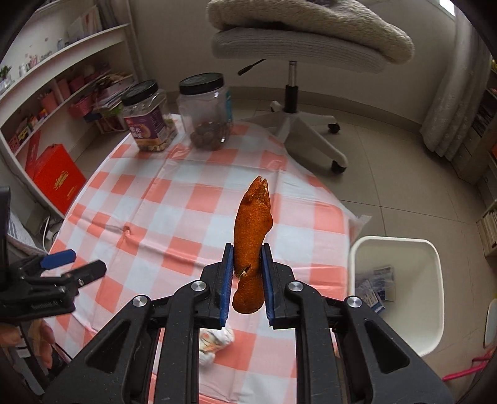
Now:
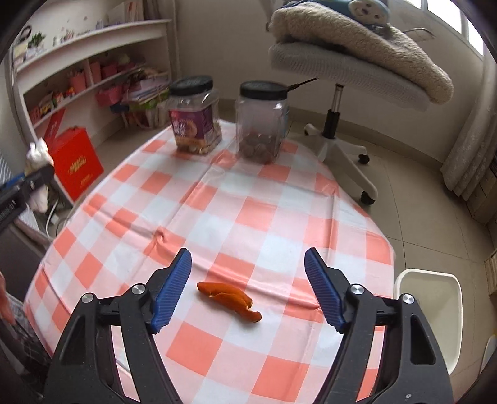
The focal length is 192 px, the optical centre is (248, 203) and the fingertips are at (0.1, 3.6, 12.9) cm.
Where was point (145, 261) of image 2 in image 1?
[118, 253]
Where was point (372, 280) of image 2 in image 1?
[321, 251]
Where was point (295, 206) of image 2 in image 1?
[239, 186]
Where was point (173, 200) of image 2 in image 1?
[136, 197]
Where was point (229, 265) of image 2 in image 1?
[181, 247]
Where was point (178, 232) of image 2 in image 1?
[140, 224]
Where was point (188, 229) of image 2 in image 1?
[148, 220]
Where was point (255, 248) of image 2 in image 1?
[202, 229]
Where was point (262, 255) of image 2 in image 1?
[209, 234]
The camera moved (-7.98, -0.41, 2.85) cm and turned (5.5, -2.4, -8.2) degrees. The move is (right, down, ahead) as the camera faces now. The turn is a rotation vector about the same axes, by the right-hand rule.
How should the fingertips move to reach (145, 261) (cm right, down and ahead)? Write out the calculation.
Same point in image 1: (118, 253)
Lens distortion: too large to triangulate
Depth by eye ≈ 25.1 cm
Right of the camera ≈ -15.6 cm
Down from the camera ≈ 8.8 cm
Offset = (right, down, depth) − fingertips = (-15.6, 8.8, 25.1) − (0.1, 3.6, 12.9) = (-15.7, 5.2, 12.2) cm
Between the fingers? no
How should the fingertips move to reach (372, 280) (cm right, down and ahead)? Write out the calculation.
Same point in image 1: (321, 251)
Lens distortion: too large to triangulate
Depth by eye ≈ 23.0 cm
Right of the camera ≈ 18.8 cm
Down from the camera ≈ 11.8 cm
Offset = (right, down, depth) − fingertips = (18.8, 11.8, 23.0) − (0.1, 3.6, 12.9) = (18.7, 8.2, 10.1) cm
Between the fingers? no
